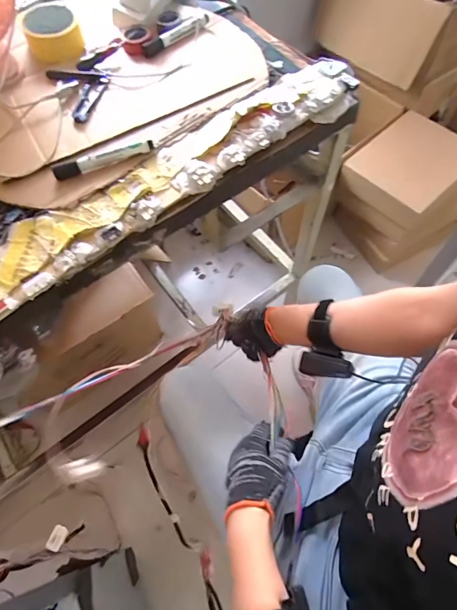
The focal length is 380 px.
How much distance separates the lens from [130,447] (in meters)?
1.089

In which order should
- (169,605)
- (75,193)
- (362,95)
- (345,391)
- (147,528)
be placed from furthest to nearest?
1. (362,95)
2. (147,528)
3. (169,605)
4. (345,391)
5. (75,193)

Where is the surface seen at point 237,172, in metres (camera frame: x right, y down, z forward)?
(0.013, -0.185, 0.524)

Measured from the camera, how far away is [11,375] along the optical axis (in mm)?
684

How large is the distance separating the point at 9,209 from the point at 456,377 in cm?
52.7

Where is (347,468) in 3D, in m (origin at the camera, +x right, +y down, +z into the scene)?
(0.140, 0.191, 0.440)

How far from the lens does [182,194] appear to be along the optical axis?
0.479 m

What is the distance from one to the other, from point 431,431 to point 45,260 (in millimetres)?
424

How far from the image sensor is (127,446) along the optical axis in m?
1.085

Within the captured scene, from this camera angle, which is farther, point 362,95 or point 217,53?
point 362,95

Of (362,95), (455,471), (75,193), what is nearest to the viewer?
(455,471)

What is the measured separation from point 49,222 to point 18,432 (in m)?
0.865

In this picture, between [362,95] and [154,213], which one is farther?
[362,95]

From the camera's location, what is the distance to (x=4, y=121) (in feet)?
1.778

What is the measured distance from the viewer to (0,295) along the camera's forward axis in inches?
16.66

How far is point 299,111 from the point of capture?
529mm

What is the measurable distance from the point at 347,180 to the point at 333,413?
2.741ft

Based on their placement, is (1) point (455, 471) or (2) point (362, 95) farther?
(2) point (362, 95)

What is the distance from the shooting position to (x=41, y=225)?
459 millimetres

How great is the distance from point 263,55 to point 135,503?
108.7 cm

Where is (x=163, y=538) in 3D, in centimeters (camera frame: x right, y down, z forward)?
(-17.3, 62.8, 100.8)

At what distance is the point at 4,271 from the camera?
43.6 cm

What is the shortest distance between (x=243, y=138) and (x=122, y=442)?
904 millimetres
